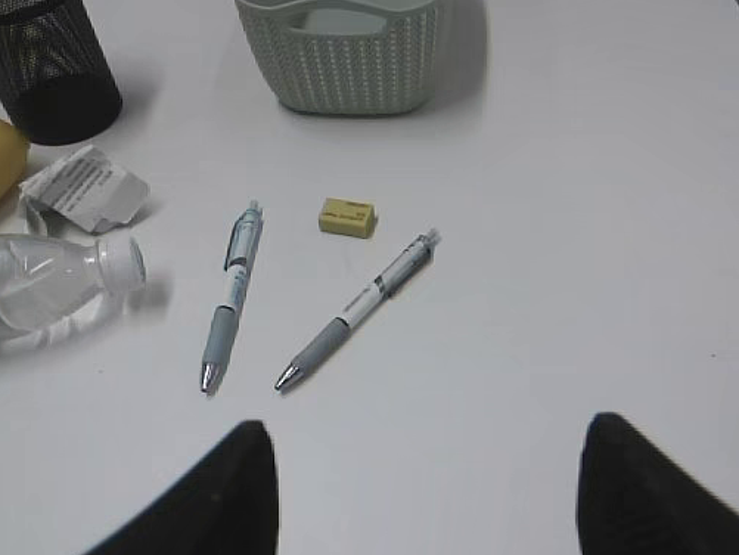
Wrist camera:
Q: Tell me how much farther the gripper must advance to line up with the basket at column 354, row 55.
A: About 16.6 inches.
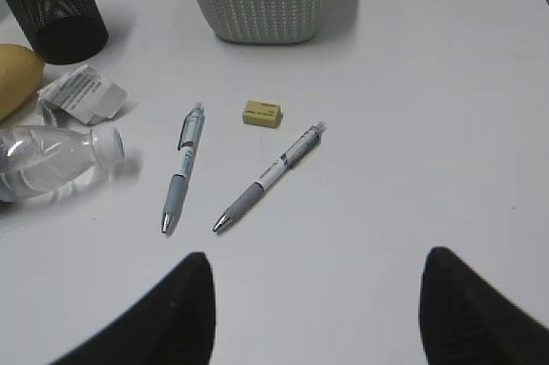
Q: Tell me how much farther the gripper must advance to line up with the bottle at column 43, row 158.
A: About 10.6 inches.
